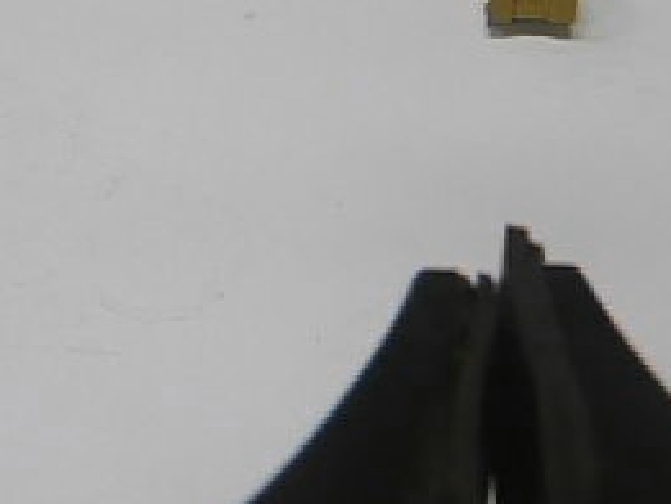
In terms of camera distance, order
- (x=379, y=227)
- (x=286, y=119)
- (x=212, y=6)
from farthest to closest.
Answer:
(x=212, y=6), (x=286, y=119), (x=379, y=227)

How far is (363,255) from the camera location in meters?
0.414

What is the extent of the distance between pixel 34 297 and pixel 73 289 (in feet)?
0.037

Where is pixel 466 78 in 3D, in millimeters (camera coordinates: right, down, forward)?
(47, -63, 457)

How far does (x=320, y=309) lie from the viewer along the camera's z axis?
0.402 m

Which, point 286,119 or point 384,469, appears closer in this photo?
point 384,469

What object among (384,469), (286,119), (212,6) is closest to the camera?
(384,469)

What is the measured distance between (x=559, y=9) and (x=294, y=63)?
0.100m

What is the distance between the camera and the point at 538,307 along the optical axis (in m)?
0.114

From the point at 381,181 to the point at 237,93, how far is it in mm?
65

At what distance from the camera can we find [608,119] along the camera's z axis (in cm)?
44.2

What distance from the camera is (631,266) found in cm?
40.6

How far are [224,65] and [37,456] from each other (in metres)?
0.155

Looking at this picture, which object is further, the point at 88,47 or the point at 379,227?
the point at 88,47

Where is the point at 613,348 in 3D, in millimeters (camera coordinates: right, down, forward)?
(23, 8, 104)

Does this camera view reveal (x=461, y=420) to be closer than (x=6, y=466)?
Yes

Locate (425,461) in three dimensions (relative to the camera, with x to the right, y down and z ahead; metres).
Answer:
(0.006, 0.014, 0.087)

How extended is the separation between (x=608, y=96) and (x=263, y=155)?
125mm

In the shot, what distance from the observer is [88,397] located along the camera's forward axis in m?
0.389

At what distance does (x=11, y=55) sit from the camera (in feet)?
1.544

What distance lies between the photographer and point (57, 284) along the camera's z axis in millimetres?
412

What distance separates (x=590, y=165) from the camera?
431 millimetres

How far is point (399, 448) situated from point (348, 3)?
0.405 meters
